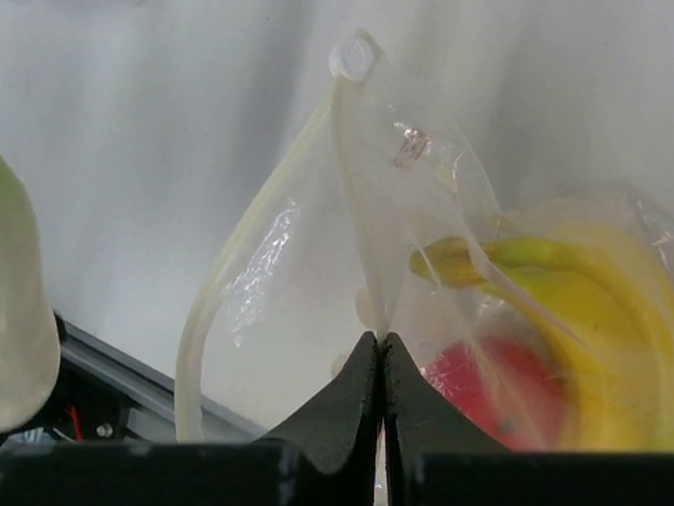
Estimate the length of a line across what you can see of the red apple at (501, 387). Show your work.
Physical size ~ 8.2 cm
Endpoints: (457, 343), (557, 443)
Size in pixels = sqrt((557 - 457)**2 + (443 - 343)**2) = 141 px
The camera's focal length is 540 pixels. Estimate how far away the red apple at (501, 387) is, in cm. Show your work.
Distance = focal length * physical size / size in pixels = 540 * 8.2 / 141 = 31.4 cm
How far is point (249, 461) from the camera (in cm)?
3.5
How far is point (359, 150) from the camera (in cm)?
34.6
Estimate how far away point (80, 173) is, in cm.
48.5
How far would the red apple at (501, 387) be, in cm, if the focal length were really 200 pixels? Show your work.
Distance = focal length * physical size / size in pixels = 200 * 8.2 / 141 = 11.6 cm
